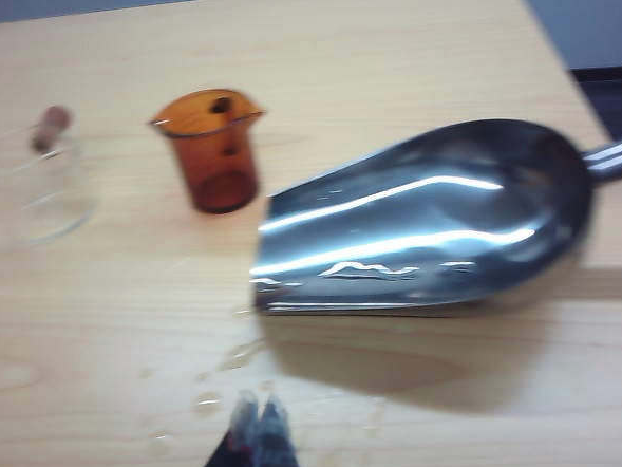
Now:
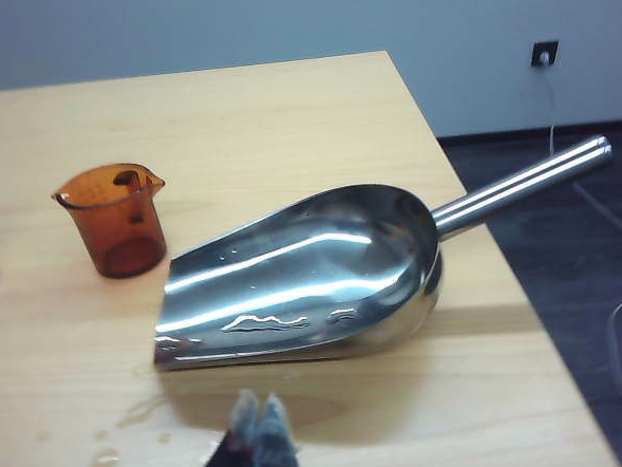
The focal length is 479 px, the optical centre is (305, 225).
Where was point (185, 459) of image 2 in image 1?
[287, 409]
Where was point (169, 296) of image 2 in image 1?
[266, 236]
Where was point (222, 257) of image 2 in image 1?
[322, 197]
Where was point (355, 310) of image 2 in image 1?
[473, 264]
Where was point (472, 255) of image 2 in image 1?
[614, 207]
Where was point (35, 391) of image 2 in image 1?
[136, 324]
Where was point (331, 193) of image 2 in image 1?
[453, 129]
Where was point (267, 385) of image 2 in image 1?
[372, 339]
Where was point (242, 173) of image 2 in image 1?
[337, 104]
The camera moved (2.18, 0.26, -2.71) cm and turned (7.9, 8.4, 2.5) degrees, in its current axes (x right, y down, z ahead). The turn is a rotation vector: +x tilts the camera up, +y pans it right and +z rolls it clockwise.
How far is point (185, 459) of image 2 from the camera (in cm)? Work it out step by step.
In image 1: (287, 409)
Lens distortion: small
Corrected for the turn = (287, 409) rotated by (-7.9, -8.4, -2.5) degrees = (222, 496)
Shift in x = 222 - 185 = 37 px
Pixels from centre = 222 - 305 = -83 px
Depth = (focal length * move right - pixels from centre * move ahead) / shift = (479 * 2.18 - (-83) * (-2.71)) / 37 = (1044.22 - 224.93) / 37 = 819.29 / 37 = 22.1 cm
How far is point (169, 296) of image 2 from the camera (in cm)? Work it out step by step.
In image 1: (266, 236)
Lens distortion: small
Corrected for the turn = (266, 236) rotated by (-7.9, -8.4, -2.5) degrees = (195, 307)
Shift in x = 195 - 169 = 26 px
Pixels from centre = 195 - 305 = -110 px
Depth = (focal length * move right - pixels from centre * move ahead) / shift = (479 * 2.18 - (-110) * (-2.71)) / 26 = (1044.22 - 298.1) / 26 = 746.12 / 26 = 28.7 cm
